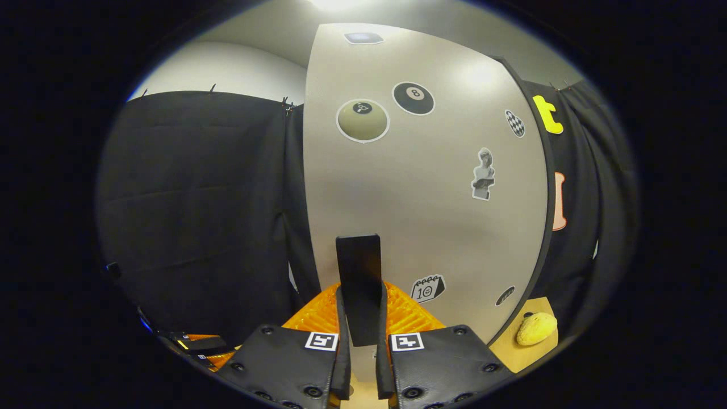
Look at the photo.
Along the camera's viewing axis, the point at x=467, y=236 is 153 millimetres out.
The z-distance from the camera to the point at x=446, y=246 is 149 millimetres.
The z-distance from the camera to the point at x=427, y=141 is 136 millimetres.
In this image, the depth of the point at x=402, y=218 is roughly 140 millimetres.
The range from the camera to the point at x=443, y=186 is 143 millimetres.
